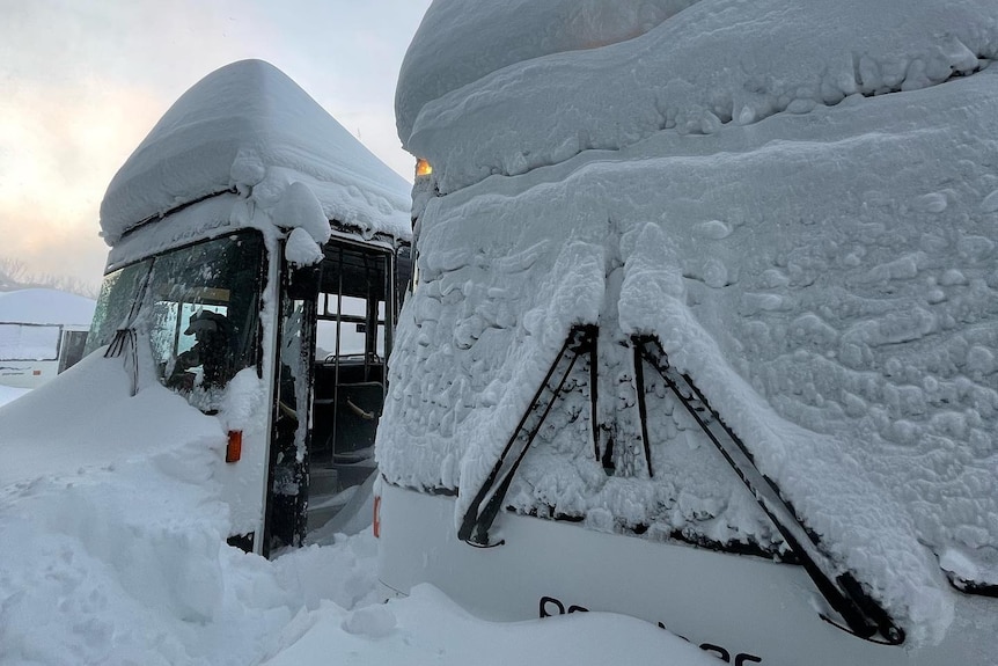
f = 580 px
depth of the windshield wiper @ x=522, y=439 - 1.9 m
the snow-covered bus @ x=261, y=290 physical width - 2.2 m
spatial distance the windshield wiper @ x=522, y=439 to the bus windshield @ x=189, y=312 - 2.8 m
